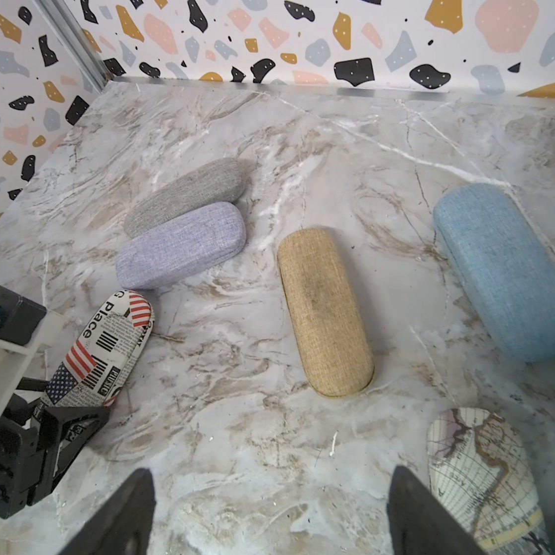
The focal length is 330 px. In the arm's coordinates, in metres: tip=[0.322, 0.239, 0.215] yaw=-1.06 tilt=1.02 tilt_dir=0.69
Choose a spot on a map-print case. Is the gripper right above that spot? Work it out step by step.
Map-print case: at (482, 473)
Spot straight below the gripper: (340, 499)
Error right in the image ~ 0.093 m
Error up in the image ~ 0.013 m
Image right, in the arm's axes = (cos(yaw), sin(yaw)) = (cos(-1.06), sin(-1.06)) = (0.489, -0.872)
Image up, in the arm's axes = (-sin(yaw), cos(yaw)) = (0.872, 0.489)
Move = error right * image right + error up * image up = 0.093 * (0.489, -0.872) + 0.013 * (0.872, 0.489) = (0.057, -0.075) m
Goal = tip + move = (0.322, 0.239) + (0.057, -0.075) = (0.379, 0.164) m
Length of the move = sqrt(0.057**2 + (-0.075)**2) = 0.094 m
Lined up (within 0.02 m)? 0.094 >= 0.02, so no
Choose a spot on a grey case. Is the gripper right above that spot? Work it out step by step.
Grey case: at (186, 194)
Spot straight below the gripper: (340, 499)
Error right in the image ~ -0.150 m
Error up in the image ~ 0.295 m
Image right, in the arm's axes = (cos(yaw), sin(yaw)) = (cos(-1.06), sin(-1.06)) = (0.489, -0.872)
Image up, in the arm's axes = (-sin(yaw), cos(yaw)) = (0.872, 0.489)
Move = error right * image right + error up * image up = -0.150 * (0.489, -0.872) + 0.295 * (0.872, 0.489) = (0.184, 0.275) m
Goal = tip + move = (0.322, 0.239) + (0.184, 0.275) = (0.506, 0.514) m
Length of the move = sqrt(0.184**2 + 0.275**2) = 0.331 m
Lined up (within 0.02 m)? 0.331 >= 0.02, so no
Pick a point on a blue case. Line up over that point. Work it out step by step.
Blue case: at (507, 269)
Spot straight below the gripper: (340, 499)
Error right in the image ~ 0.147 m
Error up in the image ~ 0.146 m
Image right, in the arm's axes = (cos(yaw), sin(yaw)) = (cos(-1.06), sin(-1.06)) = (0.489, -0.872)
Image up, in the arm's axes = (-sin(yaw), cos(yaw)) = (0.872, 0.489)
Move = error right * image right + error up * image up = 0.147 * (0.489, -0.872) + 0.146 * (0.872, 0.489) = (0.199, -0.057) m
Goal = tip + move = (0.322, 0.239) + (0.199, -0.057) = (0.521, 0.182) m
Length of the move = sqrt(0.199**2 + (-0.057)**2) = 0.207 m
Lined up before the move (within 0.02 m)? 0.207 >= 0.02, so no
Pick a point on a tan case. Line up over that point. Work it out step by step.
Tan case: at (322, 311)
Spot straight below the gripper: (340, 499)
Error right in the image ~ 0.001 m
Error up in the image ~ 0.131 m
Image right, in the arm's axes = (cos(yaw), sin(yaw)) = (cos(-1.06), sin(-1.06)) = (0.489, -0.872)
Image up, in the arm's axes = (-sin(yaw), cos(yaw)) = (0.872, 0.489)
Move = error right * image right + error up * image up = 0.001 * (0.489, -0.872) + 0.131 * (0.872, 0.489) = (0.115, 0.063) m
Goal = tip + move = (0.322, 0.239) + (0.115, 0.063) = (0.437, 0.302) m
Length of the move = sqrt(0.115**2 + 0.063**2) = 0.131 m
Lined up before the move (within 0.02 m)? 0.131 >= 0.02, so no
